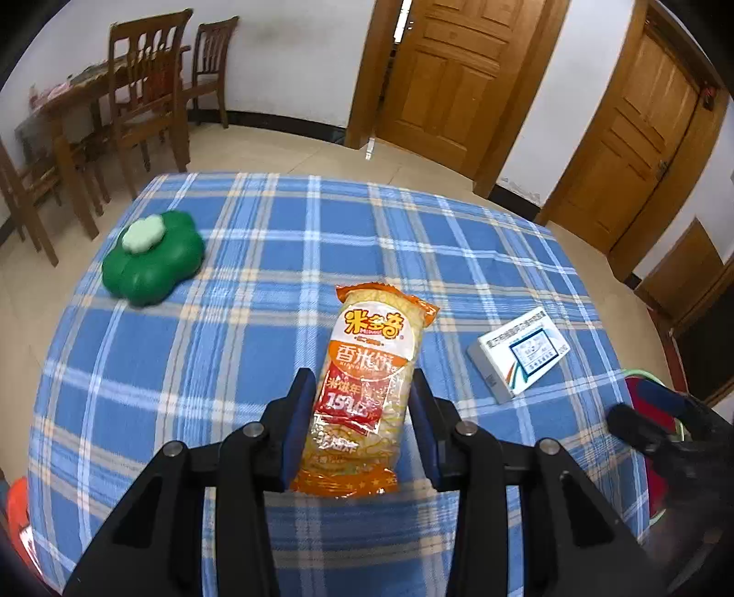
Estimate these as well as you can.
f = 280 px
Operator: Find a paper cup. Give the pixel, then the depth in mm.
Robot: No paper cup in view, so I can't say.
Operator: Give me the range from the camera to the green flower-shaped container.
Robot: 162 millimeters.
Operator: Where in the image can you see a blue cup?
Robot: There isn't a blue cup in this view.
